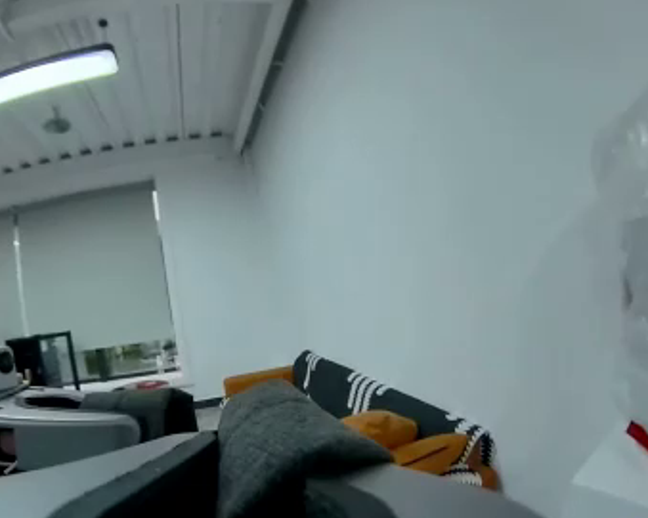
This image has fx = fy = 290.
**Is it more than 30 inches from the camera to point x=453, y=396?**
yes

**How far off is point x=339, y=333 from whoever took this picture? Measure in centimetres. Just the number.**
165.4

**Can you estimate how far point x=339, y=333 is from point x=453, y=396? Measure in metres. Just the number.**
0.808

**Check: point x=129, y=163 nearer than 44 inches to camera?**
no

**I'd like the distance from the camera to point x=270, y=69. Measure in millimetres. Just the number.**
2108

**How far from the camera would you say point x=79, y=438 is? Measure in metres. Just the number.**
0.099

